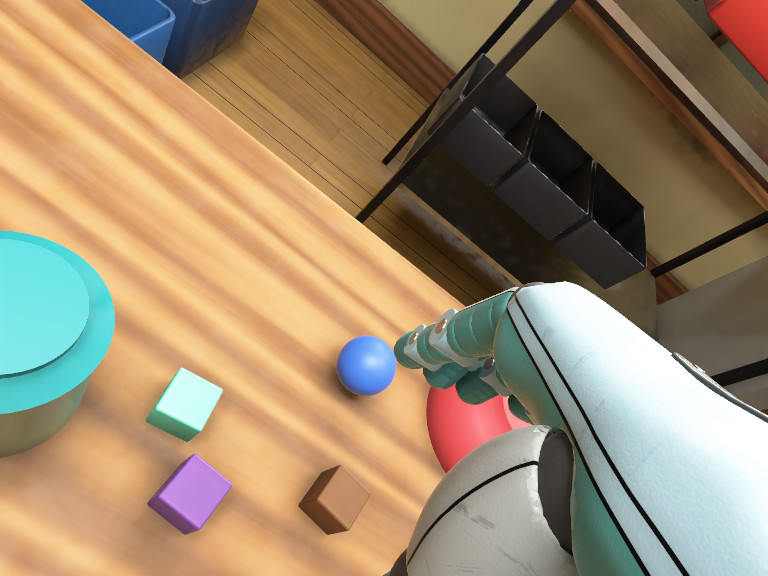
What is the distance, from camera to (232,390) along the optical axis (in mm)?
446

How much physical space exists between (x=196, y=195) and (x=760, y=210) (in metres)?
2.474

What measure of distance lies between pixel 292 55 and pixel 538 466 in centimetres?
203.0

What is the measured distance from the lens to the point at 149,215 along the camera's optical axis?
0.478 metres

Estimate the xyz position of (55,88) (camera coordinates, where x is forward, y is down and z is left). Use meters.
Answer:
(0.484, -0.192, 0.316)

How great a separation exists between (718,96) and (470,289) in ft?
3.230

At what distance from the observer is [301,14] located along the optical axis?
6.657 feet

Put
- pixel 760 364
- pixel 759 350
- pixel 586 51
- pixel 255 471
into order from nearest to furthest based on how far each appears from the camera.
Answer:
pixel 255 471 → pixel 760 364 → pixel 759 350 → pixel 586 51

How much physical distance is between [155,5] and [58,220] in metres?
0.980

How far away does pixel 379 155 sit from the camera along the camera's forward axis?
1.893 meters

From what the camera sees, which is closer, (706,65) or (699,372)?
(699,372)

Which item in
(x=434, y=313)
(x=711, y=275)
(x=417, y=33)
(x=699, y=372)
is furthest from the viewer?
(x=711, y=275)

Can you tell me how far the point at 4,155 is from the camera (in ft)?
1.405

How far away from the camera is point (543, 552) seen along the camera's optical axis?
0.088m

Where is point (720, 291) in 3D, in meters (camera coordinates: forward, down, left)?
(1.601, 0.011, -1.073)

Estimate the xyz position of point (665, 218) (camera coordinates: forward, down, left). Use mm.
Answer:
(2339, -324, -1311)

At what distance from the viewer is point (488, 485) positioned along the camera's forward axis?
0.094 m

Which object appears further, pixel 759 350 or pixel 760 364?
pixel 759 350

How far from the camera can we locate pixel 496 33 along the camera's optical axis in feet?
4.771

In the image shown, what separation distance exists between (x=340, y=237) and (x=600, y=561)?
1.795 feet

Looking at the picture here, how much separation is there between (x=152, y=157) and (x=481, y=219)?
100.0 cm

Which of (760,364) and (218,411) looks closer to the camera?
(218,411)

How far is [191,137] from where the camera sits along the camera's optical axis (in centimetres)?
54.8
